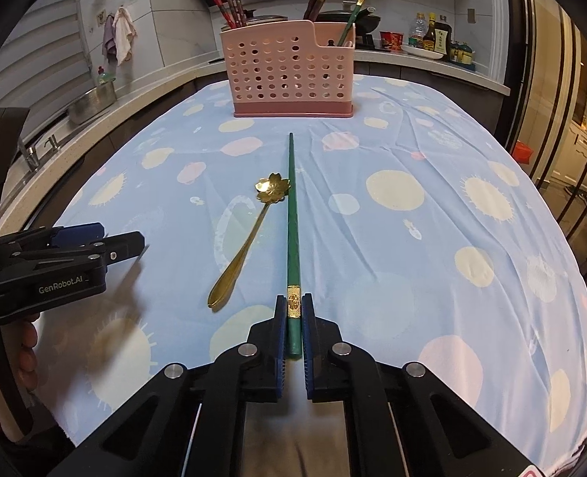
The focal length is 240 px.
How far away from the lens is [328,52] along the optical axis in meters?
0.24

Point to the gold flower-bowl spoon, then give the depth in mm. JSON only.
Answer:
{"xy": [252, 232], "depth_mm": 167}

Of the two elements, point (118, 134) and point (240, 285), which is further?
point (118, 134)

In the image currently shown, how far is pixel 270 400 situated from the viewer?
0.202ft

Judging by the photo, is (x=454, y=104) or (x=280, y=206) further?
(x=454, y=104)

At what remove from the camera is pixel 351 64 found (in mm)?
248

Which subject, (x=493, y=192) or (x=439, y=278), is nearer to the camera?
(x=439, y=278)

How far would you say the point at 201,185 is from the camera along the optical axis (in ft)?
0.70

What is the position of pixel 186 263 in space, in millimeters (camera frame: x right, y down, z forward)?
(-74, 17, 153)

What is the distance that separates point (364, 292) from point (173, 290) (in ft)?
0.39

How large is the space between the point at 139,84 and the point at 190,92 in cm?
31.7

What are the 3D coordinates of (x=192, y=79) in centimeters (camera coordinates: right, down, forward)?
(-40.3, -63.3, 73.4)

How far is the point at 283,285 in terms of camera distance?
0.14 metres

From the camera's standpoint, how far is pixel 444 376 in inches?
3.52

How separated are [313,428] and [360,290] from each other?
79 millimetres

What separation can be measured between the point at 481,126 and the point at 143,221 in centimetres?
53.7

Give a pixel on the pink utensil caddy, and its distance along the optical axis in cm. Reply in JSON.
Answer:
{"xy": [290, 69], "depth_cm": 26.2}

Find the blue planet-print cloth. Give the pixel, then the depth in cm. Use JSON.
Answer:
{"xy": [429, 232], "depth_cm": 15.4}

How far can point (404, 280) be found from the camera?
131 mm

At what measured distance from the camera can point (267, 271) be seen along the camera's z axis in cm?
14.4
